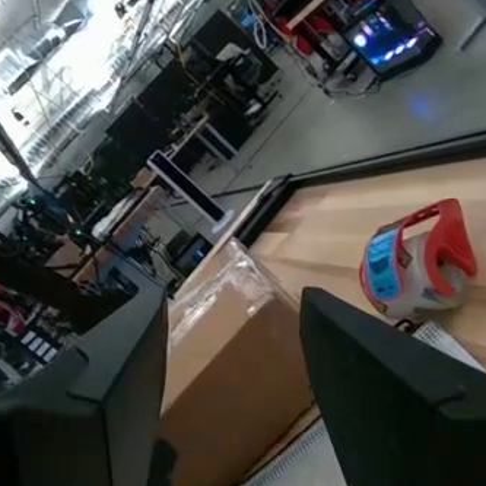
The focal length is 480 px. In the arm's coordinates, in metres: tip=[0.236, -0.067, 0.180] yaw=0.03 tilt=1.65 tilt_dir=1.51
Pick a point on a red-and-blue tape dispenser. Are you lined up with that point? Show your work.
Red-and-blue tape dispenser: at (416, 261)
Where the gripper would land, going straight down: right of the picture
Offset right in the picture ~ 0.060 m, after correcting for the viewing angle (in raw pixels, the point is left of the landing spot)
Offset up in the picture ~ 0.221 m
Picture right, in the arm's axes = (cos(yaw), sin(yaw)) = (cos(0.03), sin(0.03)) = (1.000, 0.030)
Picture up, in the arm's axes = (-sin(yaw), cos(yaw)) = (-0.030, 1.000)
Move = offset right * picture right + offset up * picture up = 0.060 * (1.000, 0.030) + 0.221 * (-0.030, 1.000) = (0.053, 0.223) m
New position = tip + move = (0.236, -0.067) + (0.053, 0.223) = (0.289, 0.156) m
Length of the move = sqrt(0.053**2 + 0.223**2) = 0.229 m
Lined up (within 0.02 m)? 0.229 >= 0.02, so no
